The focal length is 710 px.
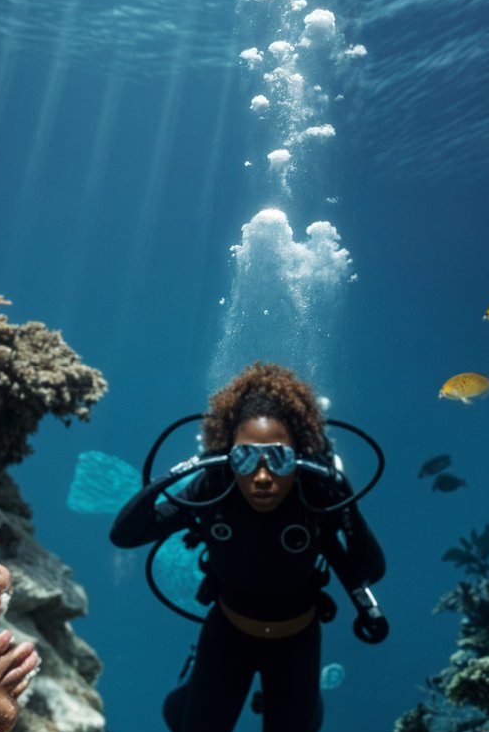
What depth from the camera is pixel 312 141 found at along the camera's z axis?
3150 cm

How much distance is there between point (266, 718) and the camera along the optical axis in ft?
16.6

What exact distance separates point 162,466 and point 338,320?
18829 mm

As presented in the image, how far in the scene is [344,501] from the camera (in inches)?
177

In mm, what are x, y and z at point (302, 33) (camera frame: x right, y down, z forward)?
(1708, -9538, 23681)

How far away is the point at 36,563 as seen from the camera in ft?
15.2

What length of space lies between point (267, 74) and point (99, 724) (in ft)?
89.3

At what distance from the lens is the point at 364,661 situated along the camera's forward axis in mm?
57028

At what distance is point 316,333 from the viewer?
50076 millimetres

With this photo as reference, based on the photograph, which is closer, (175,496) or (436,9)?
(175,496)

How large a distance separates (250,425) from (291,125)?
29178mm

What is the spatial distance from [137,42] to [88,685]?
82.0 ft

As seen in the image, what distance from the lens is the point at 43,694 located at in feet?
12.9

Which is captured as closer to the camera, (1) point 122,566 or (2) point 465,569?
(2) point 465,569

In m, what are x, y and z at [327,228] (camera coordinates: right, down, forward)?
(4.40, -6.89, 40.18)

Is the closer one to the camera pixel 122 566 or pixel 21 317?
pixel 122 566

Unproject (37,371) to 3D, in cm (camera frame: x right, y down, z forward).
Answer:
(-142, 8, 492)

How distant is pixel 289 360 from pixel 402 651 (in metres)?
42.8

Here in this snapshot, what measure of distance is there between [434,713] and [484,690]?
1952 mm

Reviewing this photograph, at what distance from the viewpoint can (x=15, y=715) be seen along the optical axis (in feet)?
7.74

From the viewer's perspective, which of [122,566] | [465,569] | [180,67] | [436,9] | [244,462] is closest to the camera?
[244,462]

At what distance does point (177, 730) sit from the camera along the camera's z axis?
17.1ft

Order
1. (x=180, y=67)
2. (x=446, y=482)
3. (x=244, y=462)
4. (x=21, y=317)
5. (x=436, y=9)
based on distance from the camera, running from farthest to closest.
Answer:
(x=21, y=317), (x=180, y=67), (x=436, y=9), (x=446, y=482), (x=244, y=462)
